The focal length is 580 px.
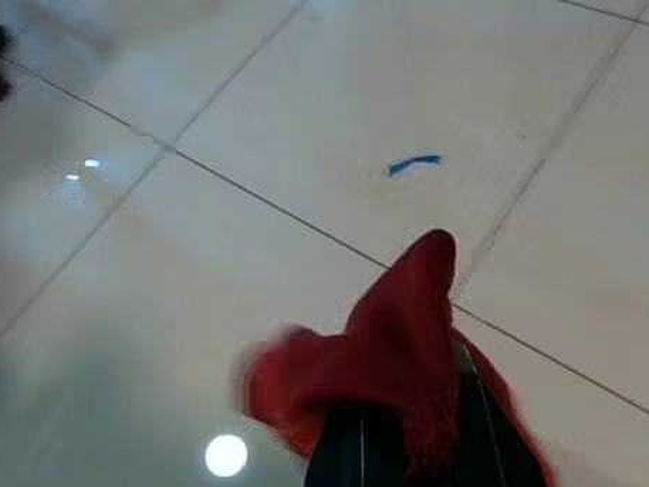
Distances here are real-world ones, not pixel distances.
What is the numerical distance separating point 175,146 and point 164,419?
495mm

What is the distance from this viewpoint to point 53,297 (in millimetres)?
983

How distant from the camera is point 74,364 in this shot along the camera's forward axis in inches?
35.49

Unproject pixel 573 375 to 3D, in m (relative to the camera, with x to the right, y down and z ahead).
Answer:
(0.332, 0.176, 0.746)

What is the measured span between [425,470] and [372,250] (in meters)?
0.811

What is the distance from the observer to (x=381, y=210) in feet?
2.961

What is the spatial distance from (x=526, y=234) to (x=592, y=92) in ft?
0.900

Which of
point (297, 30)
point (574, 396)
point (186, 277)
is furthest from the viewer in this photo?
point (297, 30)

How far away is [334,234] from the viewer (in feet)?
2.962

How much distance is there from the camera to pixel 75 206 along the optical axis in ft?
3.500

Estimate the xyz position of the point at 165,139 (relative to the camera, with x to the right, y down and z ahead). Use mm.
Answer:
(-293, -191, 1092)

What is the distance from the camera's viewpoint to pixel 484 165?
89.8cm

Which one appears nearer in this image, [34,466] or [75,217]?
[34,466]

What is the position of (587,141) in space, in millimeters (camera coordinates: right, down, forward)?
(406, -158, 875)

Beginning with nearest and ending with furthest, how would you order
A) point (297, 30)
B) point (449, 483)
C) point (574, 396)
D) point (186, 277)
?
point (449, 483)
point (574, 396)
point (186, 277)
point (297, 30)

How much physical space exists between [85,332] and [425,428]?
3.076ft

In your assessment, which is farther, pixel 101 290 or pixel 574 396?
pixel 101 290

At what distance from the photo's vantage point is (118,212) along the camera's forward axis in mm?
1036

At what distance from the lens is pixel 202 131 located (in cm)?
107.9

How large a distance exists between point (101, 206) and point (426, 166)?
0.579m

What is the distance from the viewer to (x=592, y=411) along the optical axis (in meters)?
0.727

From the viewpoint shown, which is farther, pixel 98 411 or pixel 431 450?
pixel 98 411

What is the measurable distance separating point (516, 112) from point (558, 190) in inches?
6.22
